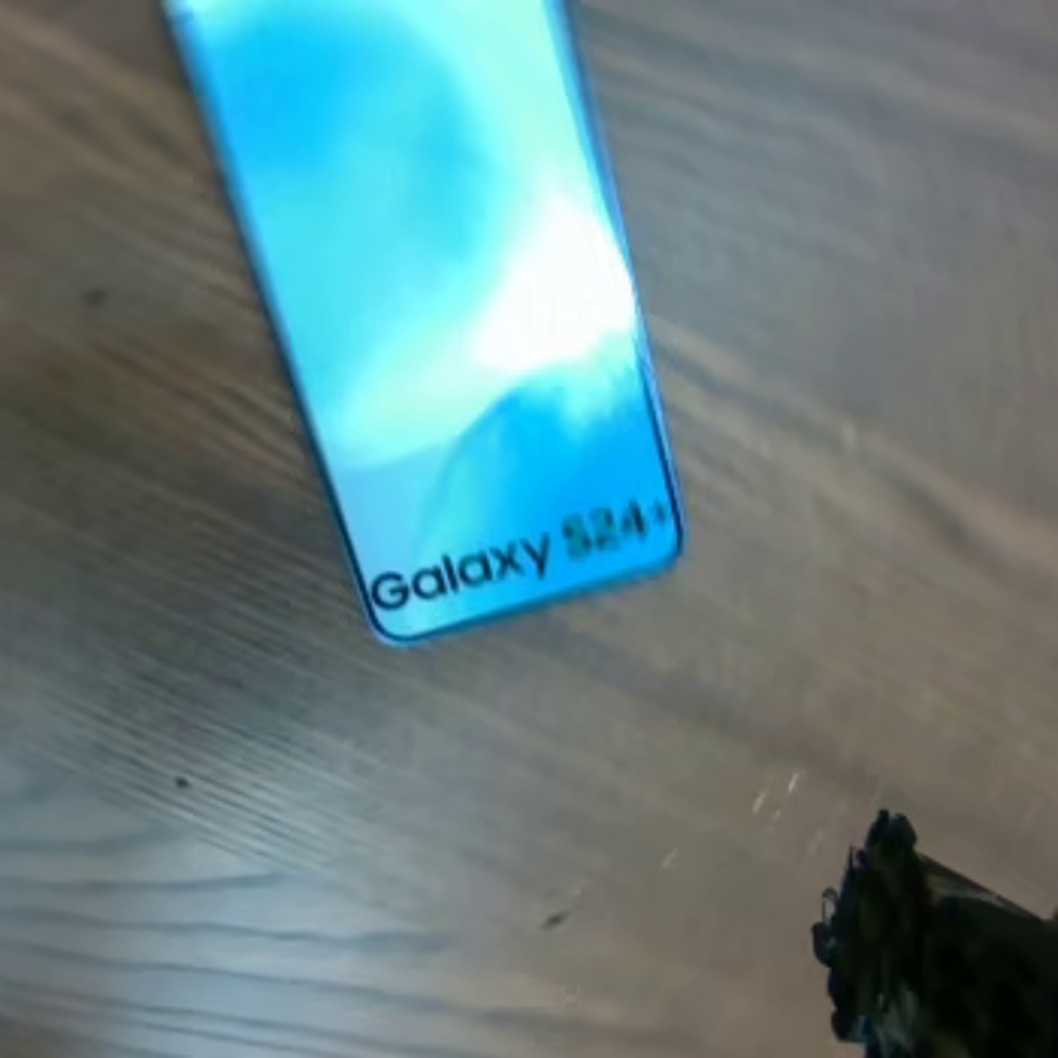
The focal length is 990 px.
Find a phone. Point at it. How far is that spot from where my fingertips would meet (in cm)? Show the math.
Where the fingertips would meet: at (379, 893), depth ≈ 9.5 cm
Phone: at (397, 107), depth ≈ 19.8 cm
Forward = object depth − fingertip depth = 19.8 − 9.5 = 10.3 cm
Right of the fingertips ≈ 0.3 cm
Down from the fingertips ≈ -12.2 cm
Distance = √(forward² + right² + down²) = √(10.3² + 0.3² + (-12.2)²) = 16.0 cm
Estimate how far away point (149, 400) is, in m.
0.22
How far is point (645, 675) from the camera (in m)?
0.24
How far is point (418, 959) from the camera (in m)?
0.26
